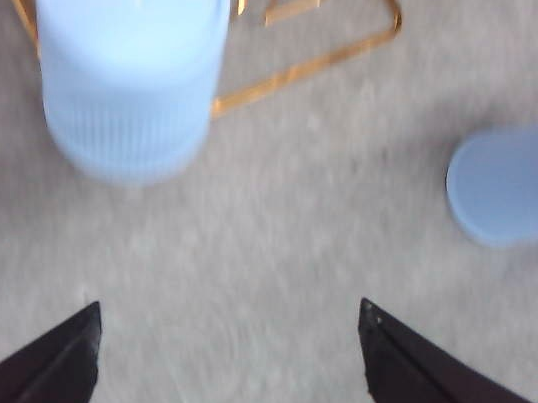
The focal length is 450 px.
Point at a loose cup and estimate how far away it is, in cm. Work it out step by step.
Pixel: (495, 188)
Edges: (491, 129), (491, 245)
Size in pixels = 245 - 129 = 116 px
True size ≈ 8.3 cm
Distance from the camera = focal length × true size / size in pixels = 450 × 8.3 / 116 = 32.2 cm
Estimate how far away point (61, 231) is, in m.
0.270
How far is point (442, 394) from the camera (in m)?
0.084
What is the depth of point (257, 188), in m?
0.298
